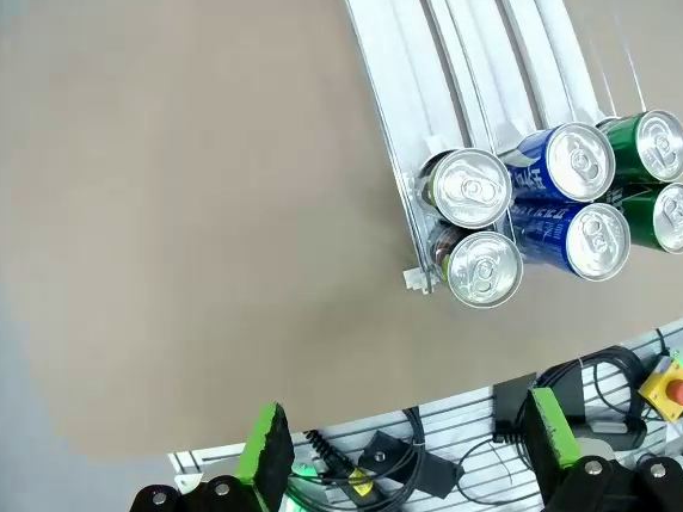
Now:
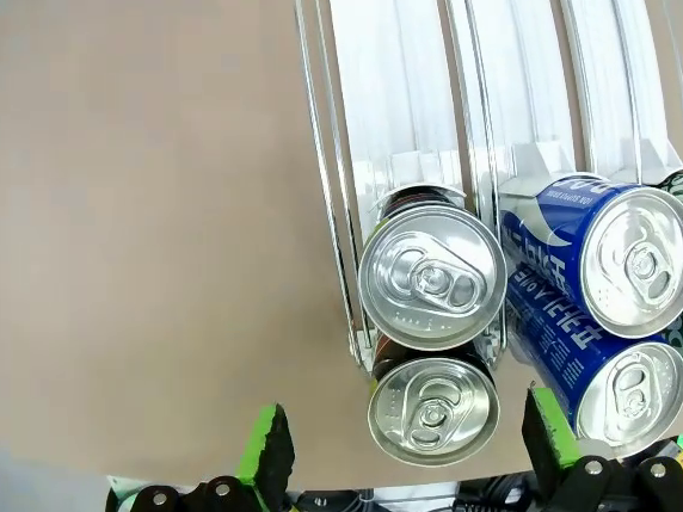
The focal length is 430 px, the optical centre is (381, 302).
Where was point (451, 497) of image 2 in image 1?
[489, 434]
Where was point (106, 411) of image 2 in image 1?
[201, 380]
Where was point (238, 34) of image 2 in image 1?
[297, 70]
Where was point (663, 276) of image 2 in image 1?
[594, 166]
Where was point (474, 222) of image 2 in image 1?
[488, 154]
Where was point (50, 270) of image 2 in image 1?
[147, 264]
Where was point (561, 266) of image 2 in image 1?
[538, 172]
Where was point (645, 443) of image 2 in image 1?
[615, 271]
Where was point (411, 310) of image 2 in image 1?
[464, 207]
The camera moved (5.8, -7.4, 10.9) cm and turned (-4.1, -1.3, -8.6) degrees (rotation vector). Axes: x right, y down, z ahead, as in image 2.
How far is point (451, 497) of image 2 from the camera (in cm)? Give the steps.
Same point in image 1: (489, 434)
Lens distortion: too large to triangulate
Depth by eye ~ 51.5 cm
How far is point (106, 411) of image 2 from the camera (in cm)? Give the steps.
Same point in image 1: (201, 380)
Lens distortion: too large to triangulate
Depth by eye ~ 32.6 cm
